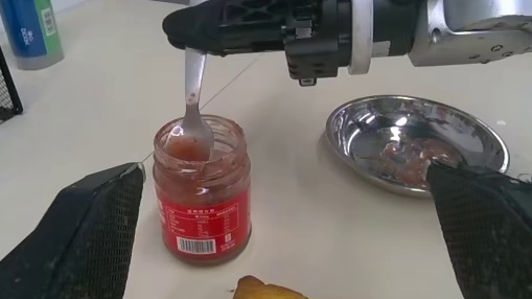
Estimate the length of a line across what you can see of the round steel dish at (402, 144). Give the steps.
Physical size ≈ 13.7 cm
Endpoints: (325, 129), (507, 165)
Size in pixels = √((507 − 325)² + (165 − 129)²) = 186 px
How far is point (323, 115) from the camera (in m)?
0.403
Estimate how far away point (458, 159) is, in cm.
33.4
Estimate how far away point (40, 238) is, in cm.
6.5
